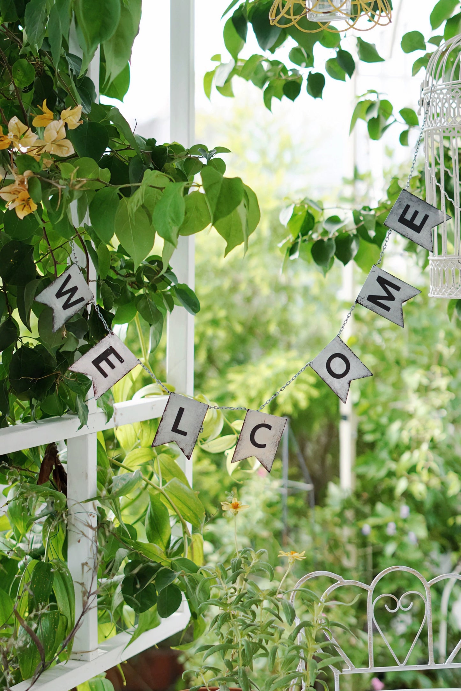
What's the distance from my viewpoint to the point at (102,418)?
(a) 2.3 metres
(b) 4.3 metres
(c) 8.0 metres
(d) 1.2 metres
=> (a) 2.3 metres
What's the distance from my viewpoint to the rusty galvanized metal sign at (106,363)?
(a) 3.0 metres
(b) 2.1 metres
=> (b) 2.1 metres
What's the distance from my viewpoint to the white wooden post at (84,540)?
(a) 2.2 metres
(b) 1.3 metres
(c) 0.8 metres
(d) 3.8 metres
=> (a) 2.2 metres
